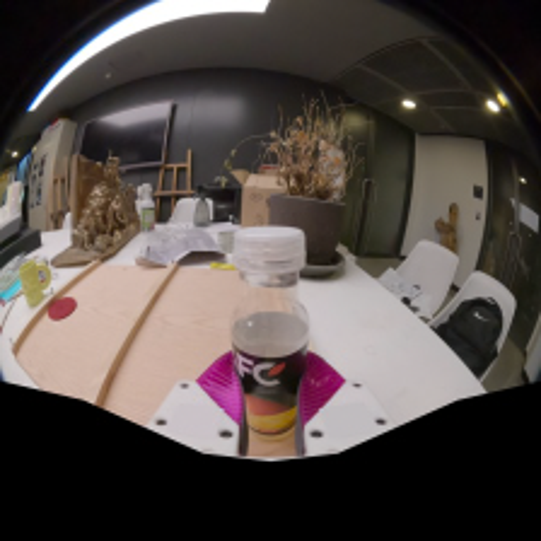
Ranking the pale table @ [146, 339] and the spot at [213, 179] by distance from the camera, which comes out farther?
The spot at [213, 179].
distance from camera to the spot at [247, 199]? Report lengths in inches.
34.2 inches.
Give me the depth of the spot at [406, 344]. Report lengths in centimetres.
30.7 centimetres.
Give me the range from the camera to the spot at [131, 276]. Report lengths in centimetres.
44.2 centimetres.
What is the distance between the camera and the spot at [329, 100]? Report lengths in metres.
2.239 metres.
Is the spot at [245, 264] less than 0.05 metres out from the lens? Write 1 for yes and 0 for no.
0
